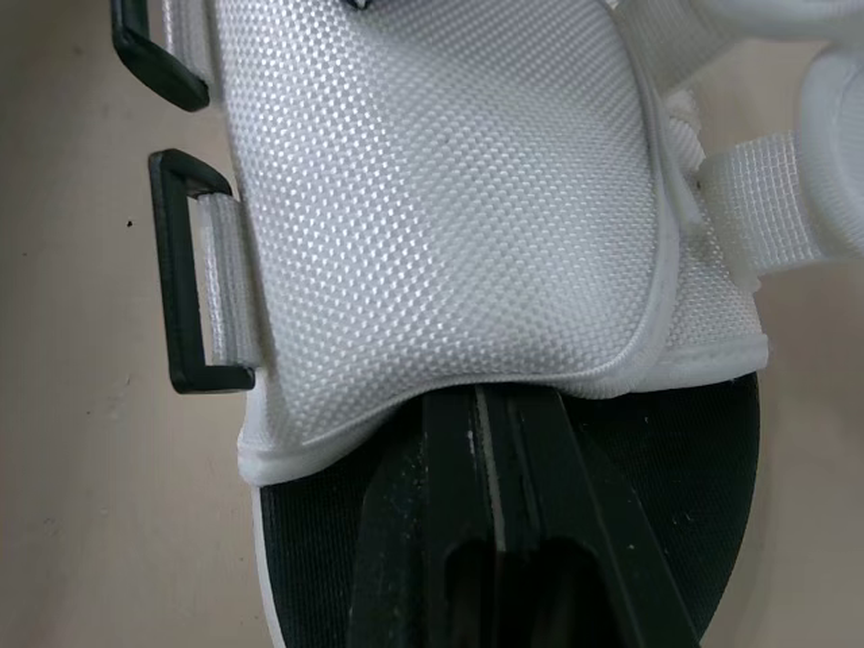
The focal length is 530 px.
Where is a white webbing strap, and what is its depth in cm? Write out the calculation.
Location: (232, 300)
Edges: (222, 195), (238, 364)
Size in the image = sqrt((238 - 222)^2 + (364 - 195)^2) = 170 px
Physical size ≈ 2.5 cm
Depth = focal length * physical size / size in the image = 530 * 2.5 / 170 = 7.8 cm
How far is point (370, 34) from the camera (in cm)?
7.4
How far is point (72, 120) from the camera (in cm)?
14.3
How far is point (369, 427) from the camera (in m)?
0.074
